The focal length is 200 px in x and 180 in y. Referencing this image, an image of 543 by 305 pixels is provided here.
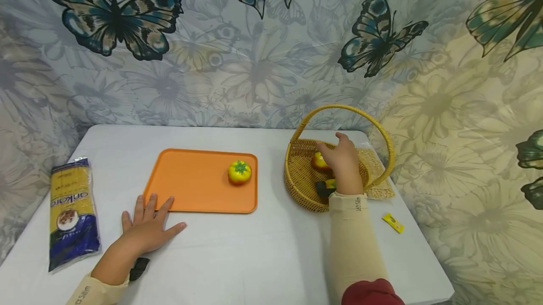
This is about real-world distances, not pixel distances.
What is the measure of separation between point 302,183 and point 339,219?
0.705 feet

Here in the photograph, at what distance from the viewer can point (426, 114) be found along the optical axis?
596 mm

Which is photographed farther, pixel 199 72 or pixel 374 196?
pixel 374 196

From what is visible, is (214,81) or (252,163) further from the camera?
(252,163)

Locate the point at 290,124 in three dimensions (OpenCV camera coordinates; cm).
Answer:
(9.7, -11.7, 75.3)

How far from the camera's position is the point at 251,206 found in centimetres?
55.1

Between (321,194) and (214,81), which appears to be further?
(214,81)

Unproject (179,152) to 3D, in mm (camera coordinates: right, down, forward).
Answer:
(-267, -1, 618)

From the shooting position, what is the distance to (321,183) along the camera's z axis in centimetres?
49.3

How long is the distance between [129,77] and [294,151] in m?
0.532

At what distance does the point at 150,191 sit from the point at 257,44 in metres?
0.503

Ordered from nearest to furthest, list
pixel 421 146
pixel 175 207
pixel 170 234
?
1. pixel 170 234
2. pixel 175 207
3. pixel 421 146

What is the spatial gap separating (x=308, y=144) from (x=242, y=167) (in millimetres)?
246

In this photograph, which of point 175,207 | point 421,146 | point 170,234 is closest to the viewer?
point 170,234

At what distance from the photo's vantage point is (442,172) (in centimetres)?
55.4

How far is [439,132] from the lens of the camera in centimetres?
53.6

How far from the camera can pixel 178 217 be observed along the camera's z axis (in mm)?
511

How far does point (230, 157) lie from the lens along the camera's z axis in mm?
628

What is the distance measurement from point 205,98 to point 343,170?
46.7cm

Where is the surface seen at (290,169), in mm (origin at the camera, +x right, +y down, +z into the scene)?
(83, 62, 645)

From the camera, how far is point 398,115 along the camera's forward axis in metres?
0.663

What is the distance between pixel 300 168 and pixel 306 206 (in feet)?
0.508

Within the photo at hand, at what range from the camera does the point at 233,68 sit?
0.534 metres
